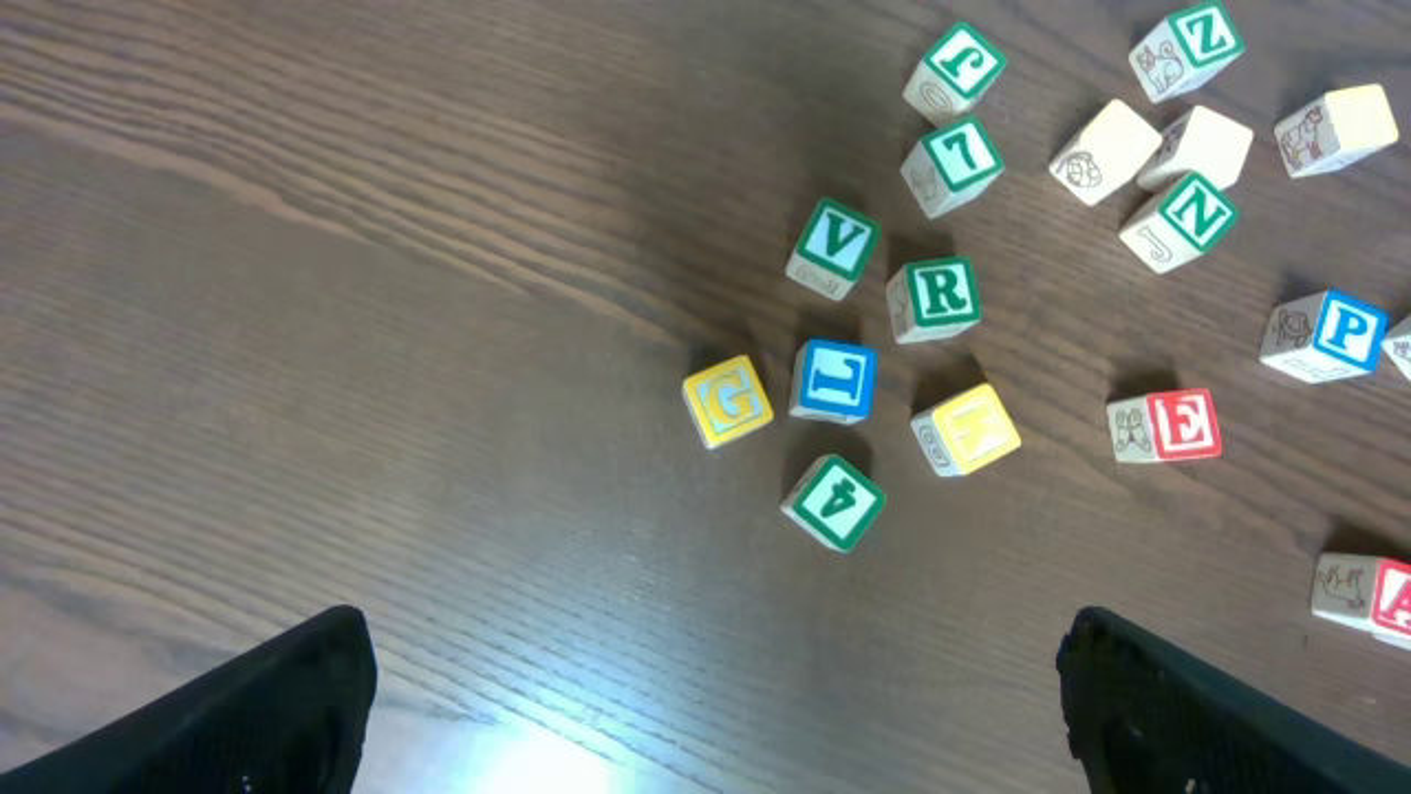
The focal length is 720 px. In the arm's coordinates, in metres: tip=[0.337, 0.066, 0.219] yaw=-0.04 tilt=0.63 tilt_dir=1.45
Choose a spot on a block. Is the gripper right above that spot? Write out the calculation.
Block: at (1339, 129)
Where the gripper would land: (673, 561)
Offset right in the image ~ 0.306 m
Offset up in the image ~ 0.202 m
Image right, in the arm's axes = (cos(yaw), sin(yaw)) = (cos(-0.04), sin(-0.04)) = (0.999, -0.040)
Image up, in the arm's axes = (-sin(yaw), cos(yaw)) = (0.040, 0.999)
Move = offset right * image right + offset up * image up = 0.306 * (0.999, -0.040) + 0.202 * (0.040, 0.999) = (0.314, 0.190) m
Target = tip + move = (0.337, 0.066) + (0.314, 0.190) = (0.651, 0.256) m
Length of the move = sqrt(0.314**2 + 0.190**2) = 0.367 m
Lined up (within 0.02 m)? 0.367 >= 0.02, so no
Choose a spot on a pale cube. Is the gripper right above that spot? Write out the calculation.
Pale cube: at (1094, 166)
Where the gripper would land: (673, 561)
Offset right in the image ~ 0.191 m
Offset up in the image ~ 0.183 m
Image right, in the arm's axes = (cos(yaw), sin(yaw)) = (cos(-0.04), sin(-0.04)) = (0.999, -0.040)
Image up, in the arm's axes = (-sin(yaw), cos(yaw)) = (0.040, 0.999)
Move = offset right * image right + offset up * image up = 0.191 * (0.999, -0.040) + 0.183 * (0.040, 0.999) = (0.198, 0.175) m
Target = tip + move = (0.337, 0.066) + (0.198, 0.175) = (0.535, 0.241) m
Length of the move = sqrt(0.198**2 + 0.175**2) = 0.264 m
Lined up (within 0.02 m)? 0.264 >= 0.02, so no
